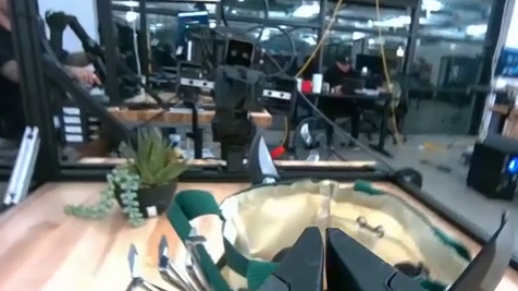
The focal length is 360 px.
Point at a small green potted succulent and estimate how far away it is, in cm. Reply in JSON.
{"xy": [142, 181], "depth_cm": 53.4}
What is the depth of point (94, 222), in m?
0.537
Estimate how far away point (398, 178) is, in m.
0.819
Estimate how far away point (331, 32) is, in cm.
449.3
